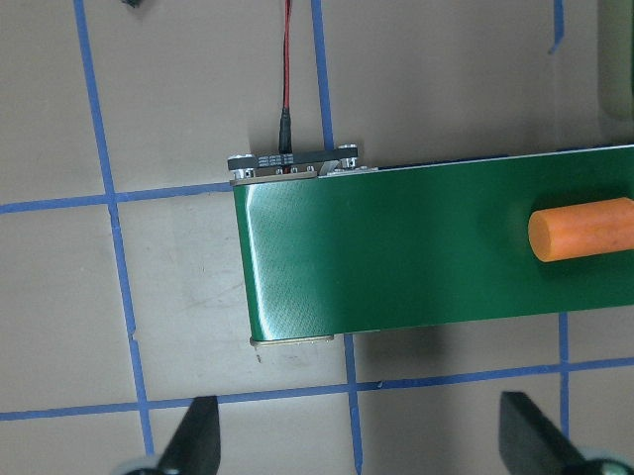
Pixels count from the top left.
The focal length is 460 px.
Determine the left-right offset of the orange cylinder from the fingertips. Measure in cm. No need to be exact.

right: 22 cm

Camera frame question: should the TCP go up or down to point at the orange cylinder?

up

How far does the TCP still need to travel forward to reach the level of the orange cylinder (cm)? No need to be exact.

around 24 cm

